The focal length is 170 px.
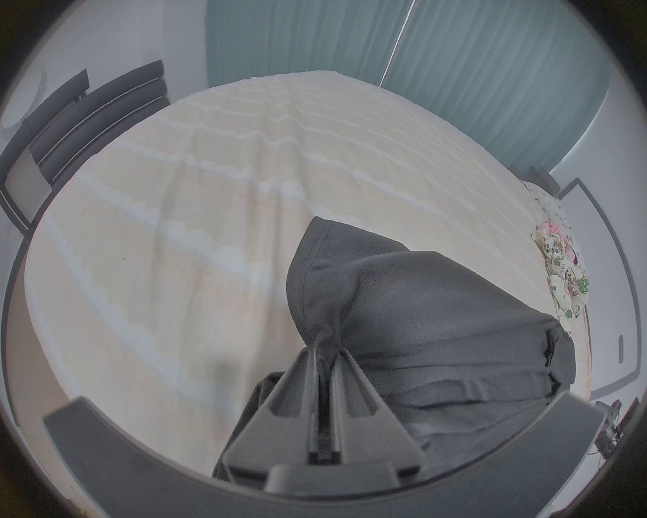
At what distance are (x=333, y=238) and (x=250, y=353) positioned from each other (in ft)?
0.301

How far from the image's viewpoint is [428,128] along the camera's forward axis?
41.6 cm

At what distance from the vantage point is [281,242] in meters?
0.119

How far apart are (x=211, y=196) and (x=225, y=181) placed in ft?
0.067

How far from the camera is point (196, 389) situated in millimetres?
66

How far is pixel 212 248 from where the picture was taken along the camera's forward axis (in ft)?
0.346

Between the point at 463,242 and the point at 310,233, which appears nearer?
the point at 310,233

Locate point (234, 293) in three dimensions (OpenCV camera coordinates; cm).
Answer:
(-5.2, 2.0, 9.6)

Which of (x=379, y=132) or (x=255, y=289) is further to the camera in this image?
(x=379, y=132)

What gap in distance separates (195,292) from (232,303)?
0.025 m

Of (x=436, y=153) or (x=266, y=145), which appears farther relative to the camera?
(x=436, y=153)

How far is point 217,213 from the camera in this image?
0.119m

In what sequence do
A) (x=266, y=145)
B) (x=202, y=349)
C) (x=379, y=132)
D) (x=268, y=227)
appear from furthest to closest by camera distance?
(x=379, y=132) → (x=266, y=145) → (x=268, y=227) → (x=202, y=349)

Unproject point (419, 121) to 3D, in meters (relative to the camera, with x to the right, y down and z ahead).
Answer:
(0.317, -0.446, 0.432)

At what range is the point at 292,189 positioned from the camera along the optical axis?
0.475ft

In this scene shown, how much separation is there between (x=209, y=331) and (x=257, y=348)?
0.029 meters

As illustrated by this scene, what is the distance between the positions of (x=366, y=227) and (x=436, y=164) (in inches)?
10.27

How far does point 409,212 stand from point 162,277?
22.1 centimetres

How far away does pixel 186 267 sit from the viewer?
0.095 meters

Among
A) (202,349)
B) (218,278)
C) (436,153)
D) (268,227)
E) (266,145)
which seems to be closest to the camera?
(202,349)

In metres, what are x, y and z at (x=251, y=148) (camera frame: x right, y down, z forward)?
(-0.077, -0.120, 0.164)

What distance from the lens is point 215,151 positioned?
0.153m

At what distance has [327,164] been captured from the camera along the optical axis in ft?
0.579
